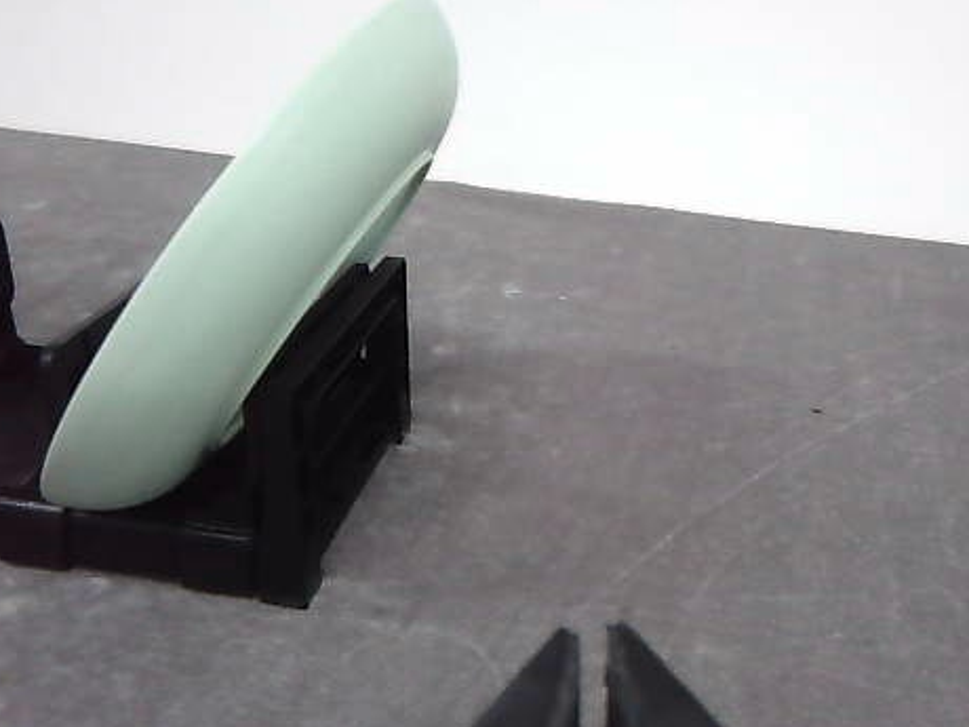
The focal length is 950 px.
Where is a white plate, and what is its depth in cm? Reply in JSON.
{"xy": [308, 203], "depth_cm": 23.2}
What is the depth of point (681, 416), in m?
0.435
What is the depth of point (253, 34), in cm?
67.7
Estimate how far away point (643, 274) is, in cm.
58.1
